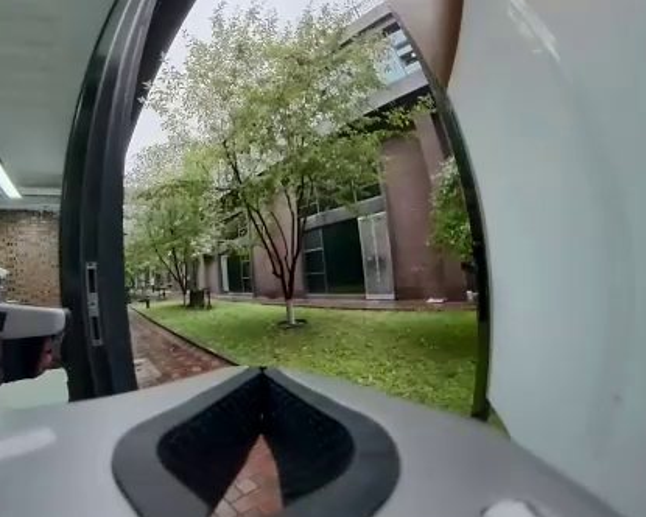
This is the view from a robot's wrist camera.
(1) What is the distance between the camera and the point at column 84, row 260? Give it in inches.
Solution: 11.9 inches
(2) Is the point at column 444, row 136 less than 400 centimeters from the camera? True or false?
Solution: false
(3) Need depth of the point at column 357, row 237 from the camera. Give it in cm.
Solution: 793.1 centimeters
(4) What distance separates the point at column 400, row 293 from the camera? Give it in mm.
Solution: 7058 millimeters
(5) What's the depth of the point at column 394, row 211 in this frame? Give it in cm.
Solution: 708.3 centimeters
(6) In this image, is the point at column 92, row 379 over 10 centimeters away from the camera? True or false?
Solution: true
